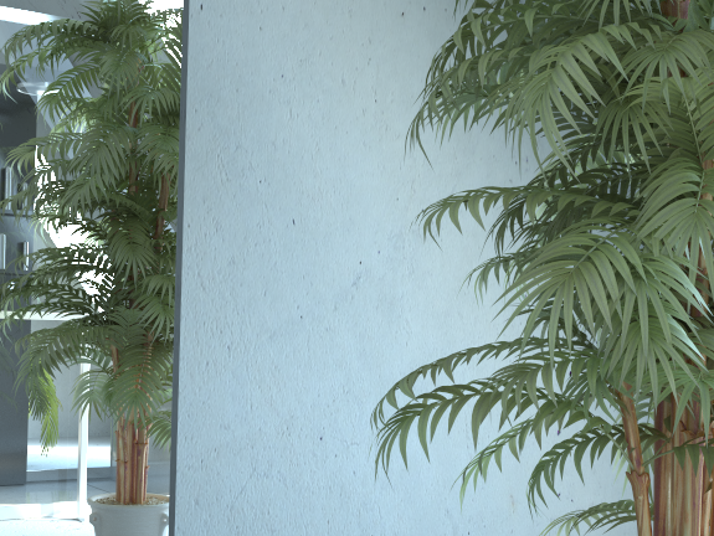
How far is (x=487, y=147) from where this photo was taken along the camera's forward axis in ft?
9.68

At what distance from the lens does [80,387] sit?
2289 millimetres

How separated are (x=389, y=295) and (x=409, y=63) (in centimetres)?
59

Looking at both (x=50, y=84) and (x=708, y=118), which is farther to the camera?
(x=50, y=84)

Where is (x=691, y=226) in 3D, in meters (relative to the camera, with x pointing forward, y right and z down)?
(1.47, 0.43, -0.05)

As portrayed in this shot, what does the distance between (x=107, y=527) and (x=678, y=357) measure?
140cm

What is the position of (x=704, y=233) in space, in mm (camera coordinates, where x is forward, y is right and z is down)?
(1463, 446, -43)

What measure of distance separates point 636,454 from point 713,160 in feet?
1.52

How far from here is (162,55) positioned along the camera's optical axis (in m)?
2.43

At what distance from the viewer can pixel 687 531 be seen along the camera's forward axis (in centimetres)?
171

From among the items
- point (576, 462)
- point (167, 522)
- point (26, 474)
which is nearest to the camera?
point (576, 462)

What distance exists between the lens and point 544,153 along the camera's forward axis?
3072mm

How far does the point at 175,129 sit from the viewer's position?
244 centimetres

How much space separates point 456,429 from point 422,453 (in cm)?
12

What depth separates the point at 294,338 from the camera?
2.59m

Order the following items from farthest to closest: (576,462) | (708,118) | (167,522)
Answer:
(167,522) > (576,462) > (708,118)

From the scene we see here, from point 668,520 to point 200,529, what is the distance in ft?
3.52

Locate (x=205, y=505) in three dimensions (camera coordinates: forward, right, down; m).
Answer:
(2.44, -0.34, 0.53)

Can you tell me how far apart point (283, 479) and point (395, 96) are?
986mm

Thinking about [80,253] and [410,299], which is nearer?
[80,253]

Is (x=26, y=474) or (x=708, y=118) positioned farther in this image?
(x=26, y=474)

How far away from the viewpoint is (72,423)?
2278 mm

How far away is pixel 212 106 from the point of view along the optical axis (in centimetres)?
248
